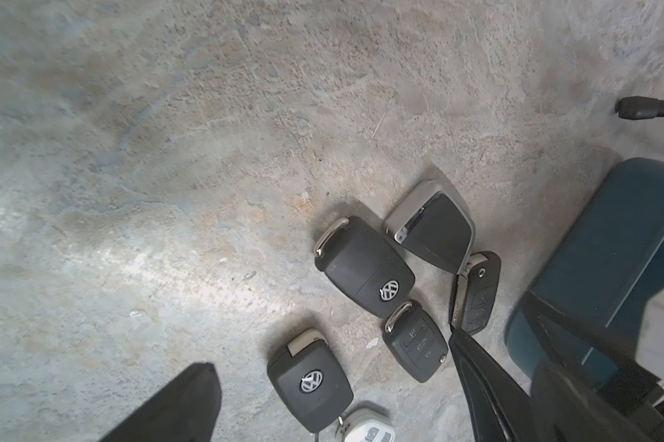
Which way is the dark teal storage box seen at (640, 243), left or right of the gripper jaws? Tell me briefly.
Right, as far as I can tell.

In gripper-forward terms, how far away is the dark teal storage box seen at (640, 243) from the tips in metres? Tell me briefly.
Roughly 0.155 m.

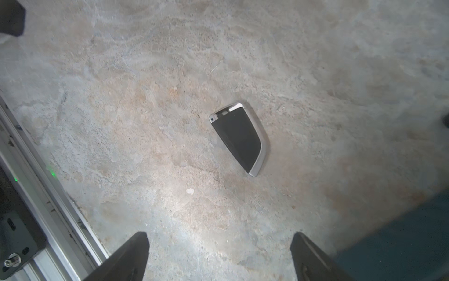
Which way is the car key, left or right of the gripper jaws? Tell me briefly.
Right, as far as I can tell.

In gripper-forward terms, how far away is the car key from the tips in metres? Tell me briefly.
Roughly 0.089 m.

